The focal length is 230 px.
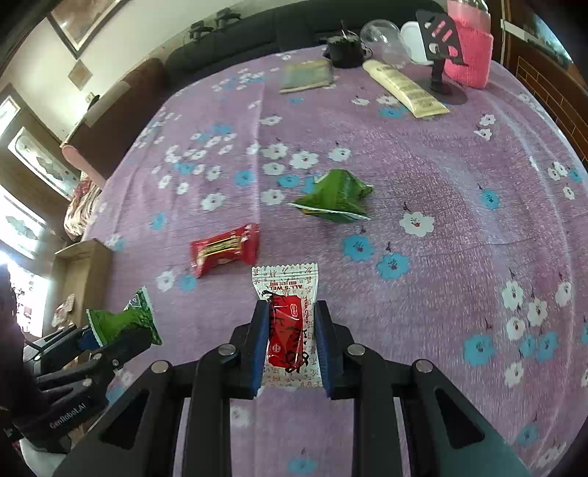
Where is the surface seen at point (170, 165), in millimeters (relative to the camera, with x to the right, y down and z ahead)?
(-176, -121, 281)

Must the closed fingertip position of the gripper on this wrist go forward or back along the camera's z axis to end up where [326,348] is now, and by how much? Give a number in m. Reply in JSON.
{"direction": "back", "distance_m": 0.049}

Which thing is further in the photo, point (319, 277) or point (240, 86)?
point (240, 86)

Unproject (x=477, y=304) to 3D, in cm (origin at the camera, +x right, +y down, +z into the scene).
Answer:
(12.5, 3.8, 11.1)

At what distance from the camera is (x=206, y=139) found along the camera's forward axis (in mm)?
280

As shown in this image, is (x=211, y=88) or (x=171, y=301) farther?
(x=211, y=88)

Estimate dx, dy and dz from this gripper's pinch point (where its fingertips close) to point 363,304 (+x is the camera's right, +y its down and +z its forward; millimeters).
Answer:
(45, 0, 9)

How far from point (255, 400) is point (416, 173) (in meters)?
0.216

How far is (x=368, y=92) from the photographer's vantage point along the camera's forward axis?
0.752 ft

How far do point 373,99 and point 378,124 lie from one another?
6.0cm

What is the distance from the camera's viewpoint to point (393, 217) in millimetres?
156

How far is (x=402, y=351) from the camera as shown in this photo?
118 mm

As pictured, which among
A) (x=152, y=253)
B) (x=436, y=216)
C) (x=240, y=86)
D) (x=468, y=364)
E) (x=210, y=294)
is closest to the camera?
(x=468, y=364)

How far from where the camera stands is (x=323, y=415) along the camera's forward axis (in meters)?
0.115

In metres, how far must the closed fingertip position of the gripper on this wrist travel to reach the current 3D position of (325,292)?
0.030

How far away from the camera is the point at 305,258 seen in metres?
0.164

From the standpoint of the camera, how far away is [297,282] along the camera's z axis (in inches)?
4.81

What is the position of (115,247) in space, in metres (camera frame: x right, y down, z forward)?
(-0.252, -0.002, 0.253)

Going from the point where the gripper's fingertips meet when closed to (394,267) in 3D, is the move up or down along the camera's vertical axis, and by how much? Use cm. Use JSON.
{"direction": "up", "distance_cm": 2.3}

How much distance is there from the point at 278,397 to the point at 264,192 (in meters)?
0.167

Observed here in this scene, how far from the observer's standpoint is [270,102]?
0.273 metres

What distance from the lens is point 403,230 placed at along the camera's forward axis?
150 millimetres

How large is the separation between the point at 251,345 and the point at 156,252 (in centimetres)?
19.3

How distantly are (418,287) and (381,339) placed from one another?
0.137 ft

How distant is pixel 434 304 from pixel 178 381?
146mm

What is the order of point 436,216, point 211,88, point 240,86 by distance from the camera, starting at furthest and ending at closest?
point 211,88, point 240,86, point 436,216

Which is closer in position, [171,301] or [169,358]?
[169,358]
